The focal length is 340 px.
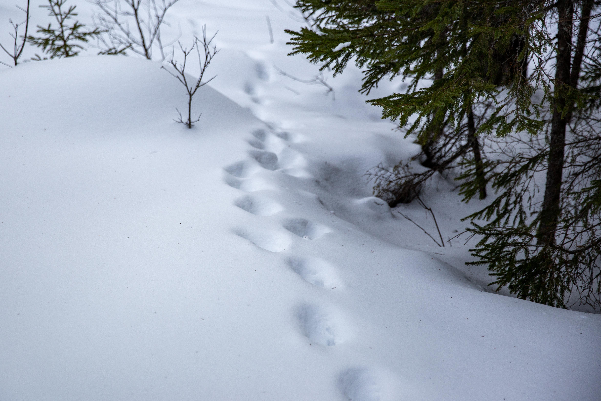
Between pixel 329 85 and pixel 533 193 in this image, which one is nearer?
pixel 533 193

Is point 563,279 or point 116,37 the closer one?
point 563,279

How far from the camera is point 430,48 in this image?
2523 millimetres

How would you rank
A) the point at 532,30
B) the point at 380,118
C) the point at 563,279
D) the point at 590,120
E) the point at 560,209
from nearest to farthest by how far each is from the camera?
the point at 532,30 → the point at 563,279 → the point at 560,209 → the point at 590,120 → the point at 380,118

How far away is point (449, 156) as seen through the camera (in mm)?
5207

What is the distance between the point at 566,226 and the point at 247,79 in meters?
6.37

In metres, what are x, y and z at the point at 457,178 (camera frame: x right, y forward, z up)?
(1.61, 3.51, 0.23)

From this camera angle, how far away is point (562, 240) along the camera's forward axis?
8.37 ft

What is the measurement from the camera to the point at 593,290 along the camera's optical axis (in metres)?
2.95

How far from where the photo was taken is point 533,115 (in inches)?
190

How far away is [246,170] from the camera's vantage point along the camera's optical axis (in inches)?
135

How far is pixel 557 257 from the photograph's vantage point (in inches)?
97.3

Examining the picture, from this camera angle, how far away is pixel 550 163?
127 inches

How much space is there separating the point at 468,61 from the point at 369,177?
267cm

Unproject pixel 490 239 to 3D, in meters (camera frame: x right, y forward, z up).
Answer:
(2.33, 4.20, -0.48)

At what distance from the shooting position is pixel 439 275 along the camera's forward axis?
7.93 ft

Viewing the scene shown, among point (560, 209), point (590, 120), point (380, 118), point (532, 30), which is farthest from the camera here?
point (380, 118)

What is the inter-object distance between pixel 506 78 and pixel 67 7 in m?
12.7

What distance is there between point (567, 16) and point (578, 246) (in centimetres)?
169

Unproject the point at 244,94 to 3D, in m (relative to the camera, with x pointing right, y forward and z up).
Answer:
(-1.11, 6.81, 2.09)

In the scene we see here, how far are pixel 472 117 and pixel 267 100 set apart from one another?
3752mm

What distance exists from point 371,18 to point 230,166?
1.96m

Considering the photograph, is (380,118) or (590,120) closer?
(590,120)
